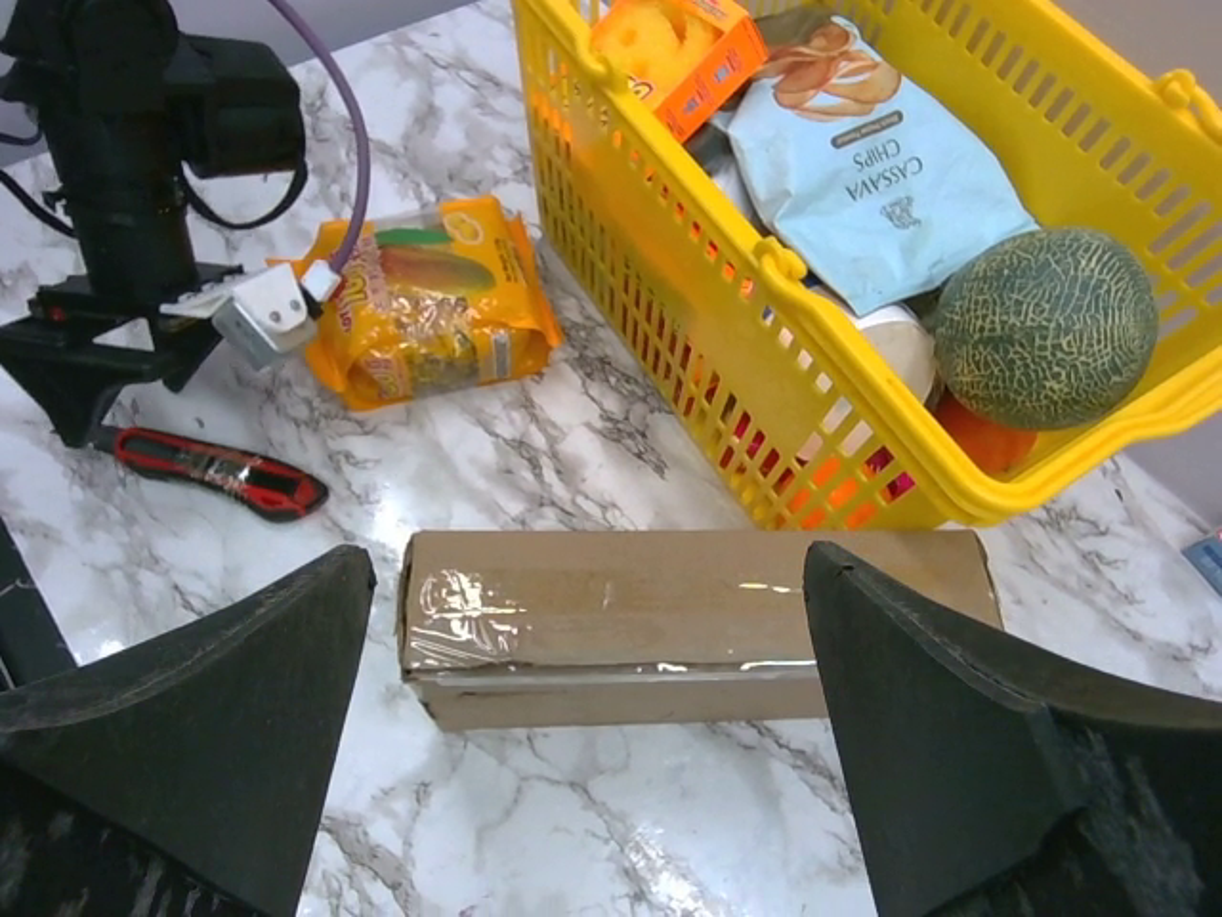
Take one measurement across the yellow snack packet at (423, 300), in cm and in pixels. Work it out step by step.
Physical size ≈ 13.2 cm
Edges: (405, 215), (443, 393)
Size in the image = √((443 − 405)² + (393 − 215)²) = 182 px
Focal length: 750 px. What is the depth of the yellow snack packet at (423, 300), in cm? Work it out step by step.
Depth = focal length × physical size ÷ size in the image = 750 × 13.2 ÷ 182 = 54.4 cm
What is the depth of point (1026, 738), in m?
0.073
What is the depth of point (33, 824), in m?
0.061
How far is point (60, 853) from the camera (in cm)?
6.4
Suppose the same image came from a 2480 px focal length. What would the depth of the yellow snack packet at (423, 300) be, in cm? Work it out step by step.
Depth = focal length × physical size ÷ size in the image = 2480 × 13.2 ÷ 182 = 179.9 cm
